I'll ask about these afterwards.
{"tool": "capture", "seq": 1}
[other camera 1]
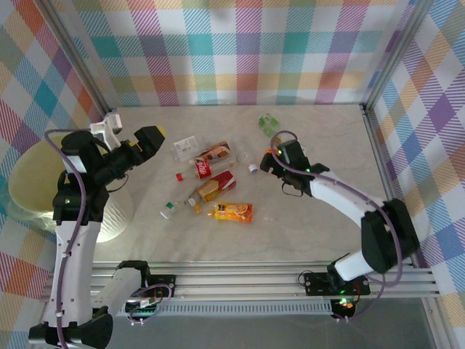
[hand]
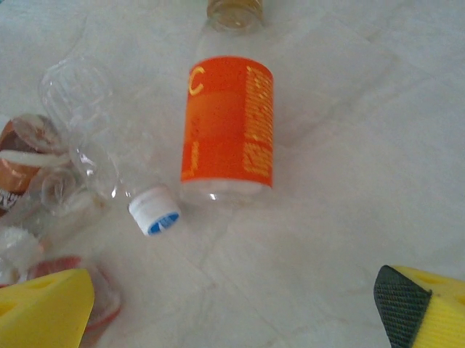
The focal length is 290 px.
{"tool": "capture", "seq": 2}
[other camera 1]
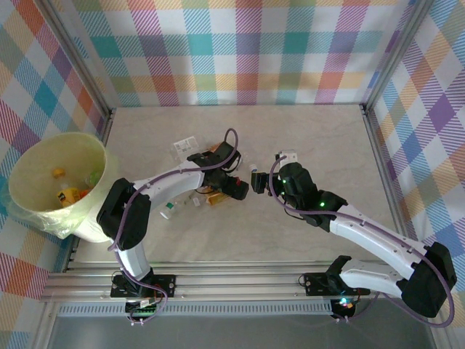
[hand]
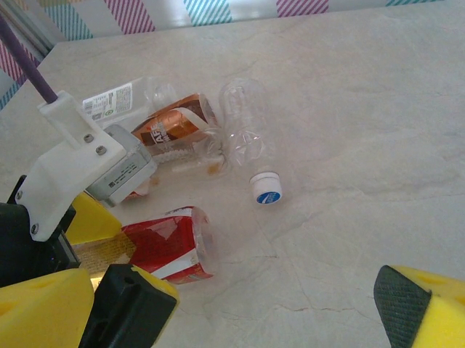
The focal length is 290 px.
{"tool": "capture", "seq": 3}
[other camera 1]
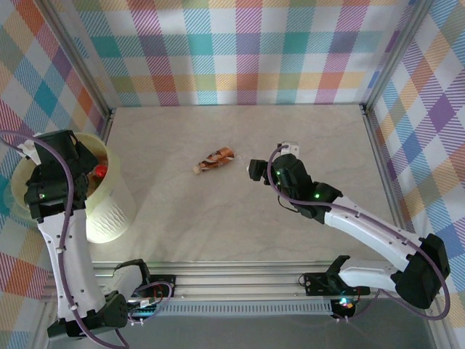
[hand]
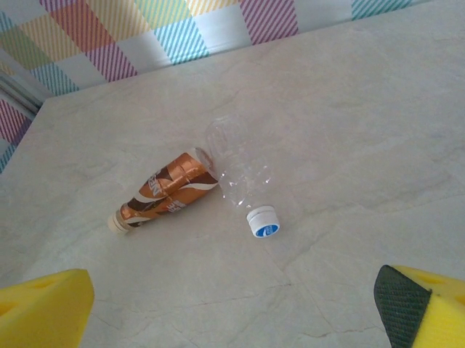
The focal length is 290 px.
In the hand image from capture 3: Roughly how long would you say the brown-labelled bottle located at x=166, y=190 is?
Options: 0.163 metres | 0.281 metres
0.163 metres
